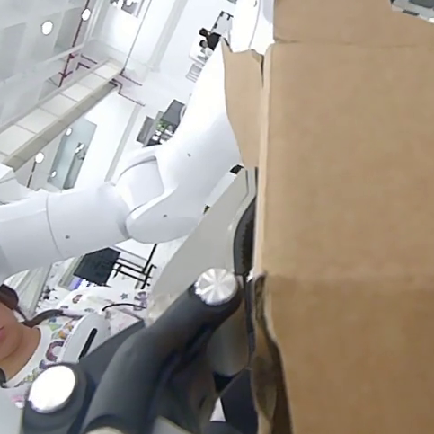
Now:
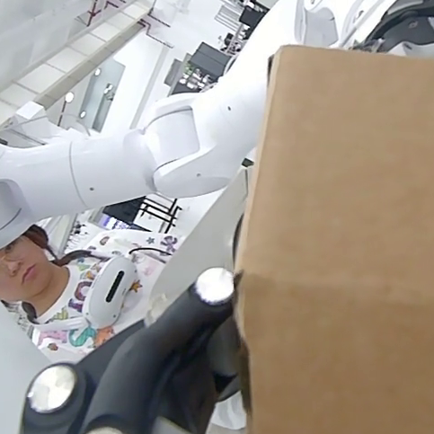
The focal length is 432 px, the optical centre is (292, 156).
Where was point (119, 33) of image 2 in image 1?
[90, 93]
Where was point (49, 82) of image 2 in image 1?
[19, 143]
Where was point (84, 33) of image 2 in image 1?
[55, 94]
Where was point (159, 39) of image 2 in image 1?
[131, 97]
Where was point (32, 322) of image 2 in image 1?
[1, 386]
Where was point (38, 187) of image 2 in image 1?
[15, 240]
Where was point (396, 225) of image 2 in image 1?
moved
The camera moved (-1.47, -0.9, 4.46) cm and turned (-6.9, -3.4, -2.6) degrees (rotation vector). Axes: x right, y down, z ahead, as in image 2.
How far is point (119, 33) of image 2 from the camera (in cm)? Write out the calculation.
Same point in image 1: (90, 93)
Lens distortion: small
Without the rotation = (90, 93) rotated by (6.9, 3.4, 2.6) degrees = (120, 32)
Parallax in x = 120 − 119 = 1 px, too small to triangulate
Depth by eye ≈ 605.2 cm
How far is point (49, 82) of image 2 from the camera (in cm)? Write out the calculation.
Same point in image 1: (19, 143)
Lens distortion: too large to triangulate
Depth by eye ≈ 576.4 cm
